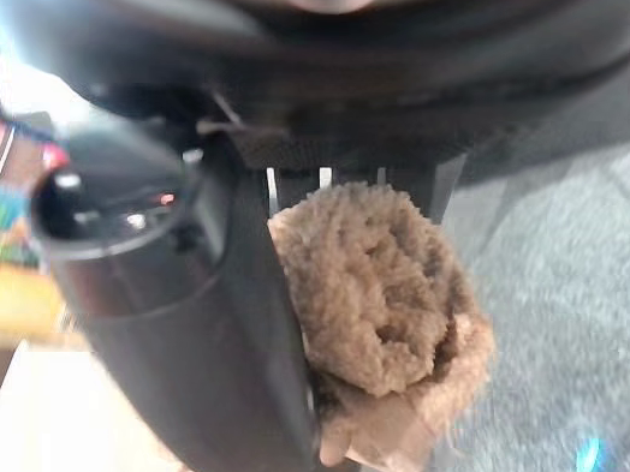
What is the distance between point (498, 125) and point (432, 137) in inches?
0.44

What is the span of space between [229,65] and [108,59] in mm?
17

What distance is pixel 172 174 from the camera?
64 mm

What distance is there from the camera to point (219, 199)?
6.4 centimetres

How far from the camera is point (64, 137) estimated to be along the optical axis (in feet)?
0.192

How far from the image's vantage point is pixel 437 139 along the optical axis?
70mm

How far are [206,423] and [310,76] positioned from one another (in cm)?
7.2

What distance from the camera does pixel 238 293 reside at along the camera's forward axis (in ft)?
0.238

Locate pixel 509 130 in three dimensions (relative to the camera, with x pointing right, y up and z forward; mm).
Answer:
(33, 18, 62)

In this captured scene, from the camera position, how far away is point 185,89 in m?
0.059

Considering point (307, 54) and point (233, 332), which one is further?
point (233, 332)

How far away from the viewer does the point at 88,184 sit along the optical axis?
0.206 ft

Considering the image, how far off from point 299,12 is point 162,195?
3.6cm

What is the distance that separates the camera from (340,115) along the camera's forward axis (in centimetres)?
6.3

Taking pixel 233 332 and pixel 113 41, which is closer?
pixel 113 41

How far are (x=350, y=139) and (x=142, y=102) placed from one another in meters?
0.036

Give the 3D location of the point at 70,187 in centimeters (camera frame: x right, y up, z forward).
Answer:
(-4.2, 0.8, 6.3)

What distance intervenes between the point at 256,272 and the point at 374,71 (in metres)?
0.043

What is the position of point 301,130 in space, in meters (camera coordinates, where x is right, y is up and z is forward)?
(-0.002, 0.019, 0.067)

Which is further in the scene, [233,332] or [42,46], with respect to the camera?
[233,332]

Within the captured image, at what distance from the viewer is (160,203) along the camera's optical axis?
0.063 m
